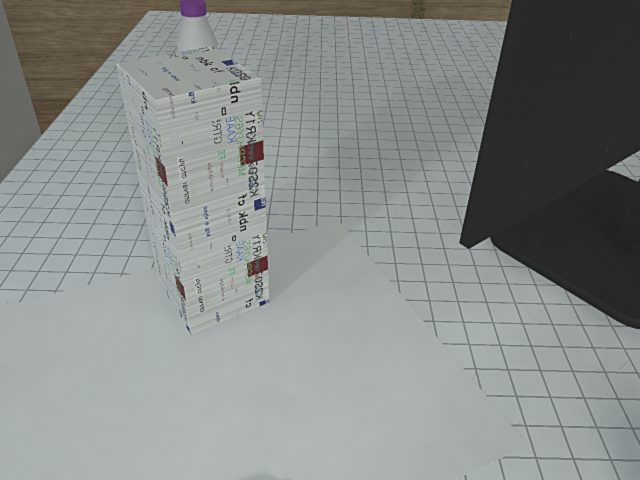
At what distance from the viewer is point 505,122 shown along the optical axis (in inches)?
12.35

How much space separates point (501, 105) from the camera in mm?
303

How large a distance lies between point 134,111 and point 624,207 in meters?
0.496

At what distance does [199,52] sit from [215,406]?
0.247 metres

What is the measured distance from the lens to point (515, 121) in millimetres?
320

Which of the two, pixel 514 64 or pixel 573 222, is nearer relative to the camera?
pixel 514 64

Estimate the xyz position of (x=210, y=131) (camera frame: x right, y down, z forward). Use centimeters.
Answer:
(-7.0, -6.9, 36.6)

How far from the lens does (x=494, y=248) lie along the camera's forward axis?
55.5cm

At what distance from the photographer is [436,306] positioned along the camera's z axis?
489 mm

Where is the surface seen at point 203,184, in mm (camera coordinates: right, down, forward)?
(-78, -37, 385)

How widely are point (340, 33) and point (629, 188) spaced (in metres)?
0.618

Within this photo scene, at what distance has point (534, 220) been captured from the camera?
1.895ft

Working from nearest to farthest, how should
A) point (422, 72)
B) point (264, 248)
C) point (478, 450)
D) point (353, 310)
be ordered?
point (478, 450) → point (264, 248) → point (353, 310) → point (422, 72)

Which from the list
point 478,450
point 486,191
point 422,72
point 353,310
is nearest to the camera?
point 486,191

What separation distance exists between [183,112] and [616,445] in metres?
0.357

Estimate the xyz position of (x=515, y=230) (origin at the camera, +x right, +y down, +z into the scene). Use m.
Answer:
(0.191, -0.009, 0.563)

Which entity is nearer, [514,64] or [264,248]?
[514,64]

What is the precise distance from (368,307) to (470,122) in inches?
15.64

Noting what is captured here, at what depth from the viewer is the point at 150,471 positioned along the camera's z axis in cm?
36.2

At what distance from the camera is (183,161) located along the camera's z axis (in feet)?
1.203

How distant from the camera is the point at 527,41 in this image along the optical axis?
288mm

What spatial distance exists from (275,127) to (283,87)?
13.2cm
